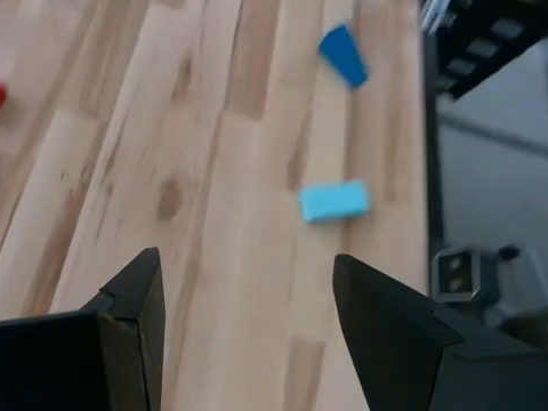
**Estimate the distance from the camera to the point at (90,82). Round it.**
31 cm

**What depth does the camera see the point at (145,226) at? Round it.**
28 cm

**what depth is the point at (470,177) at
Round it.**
162 cm

